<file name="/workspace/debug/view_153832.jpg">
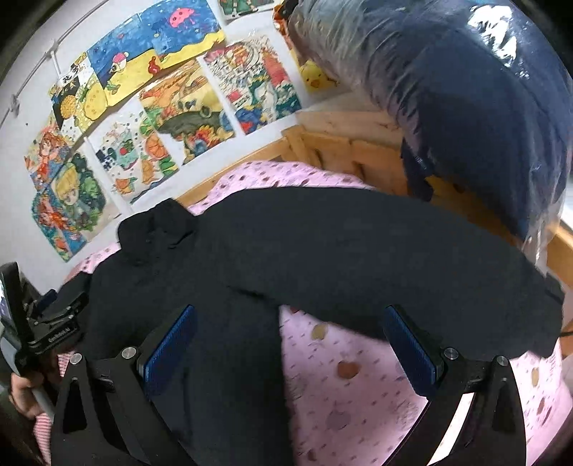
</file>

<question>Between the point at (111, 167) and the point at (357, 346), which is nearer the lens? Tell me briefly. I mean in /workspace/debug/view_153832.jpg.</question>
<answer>That's the point at (357, 346).</answer>
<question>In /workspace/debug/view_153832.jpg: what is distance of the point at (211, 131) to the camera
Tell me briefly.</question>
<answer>Somewhere near 687 millimetres.</answer>
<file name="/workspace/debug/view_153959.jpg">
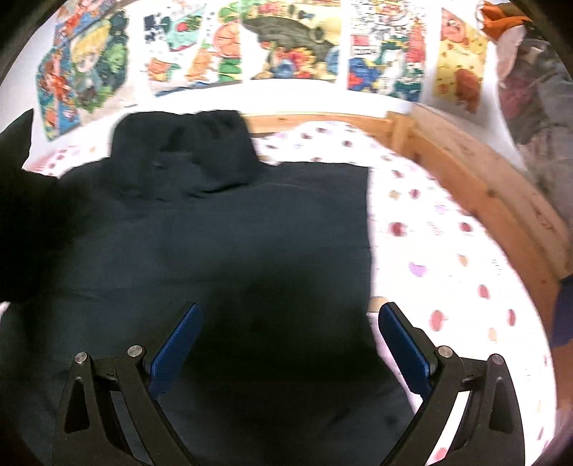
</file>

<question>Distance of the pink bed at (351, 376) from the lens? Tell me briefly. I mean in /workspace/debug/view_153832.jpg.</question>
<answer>The depth is 130 millimetres.</answer>
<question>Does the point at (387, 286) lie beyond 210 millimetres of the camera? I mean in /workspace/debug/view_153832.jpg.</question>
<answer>nope</answer>
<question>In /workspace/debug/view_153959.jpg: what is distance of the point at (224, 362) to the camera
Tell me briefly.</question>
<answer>About 124 millimetres from the camera.</answer>
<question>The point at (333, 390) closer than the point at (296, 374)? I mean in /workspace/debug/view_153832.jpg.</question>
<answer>yep</answer>
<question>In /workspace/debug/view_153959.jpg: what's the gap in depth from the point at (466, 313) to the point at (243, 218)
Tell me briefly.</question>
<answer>The point at (243, 218) is 85 millimetres farther back.</answer>
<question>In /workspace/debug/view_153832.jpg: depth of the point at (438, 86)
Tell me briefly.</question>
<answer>About 131 millimetres from the camera.</answer>
